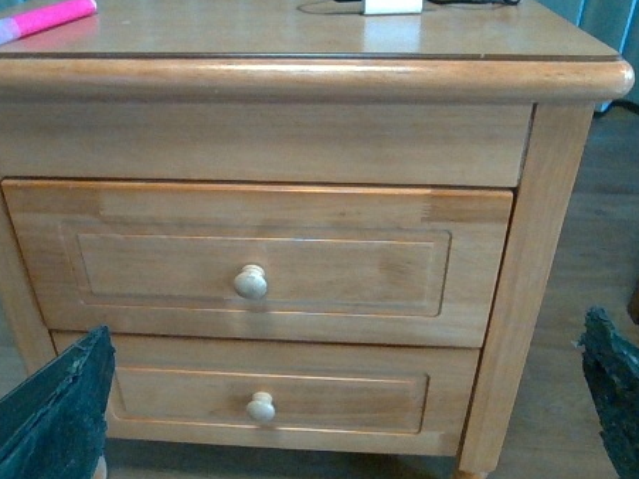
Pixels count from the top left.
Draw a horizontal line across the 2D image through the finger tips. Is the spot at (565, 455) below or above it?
Below
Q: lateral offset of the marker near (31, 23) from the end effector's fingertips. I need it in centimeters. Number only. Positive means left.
20.2
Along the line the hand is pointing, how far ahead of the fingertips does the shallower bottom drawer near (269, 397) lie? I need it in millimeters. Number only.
289
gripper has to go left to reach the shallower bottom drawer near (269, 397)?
Yep
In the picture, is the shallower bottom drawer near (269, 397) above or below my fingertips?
Below
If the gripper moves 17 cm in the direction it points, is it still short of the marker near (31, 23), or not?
Yep
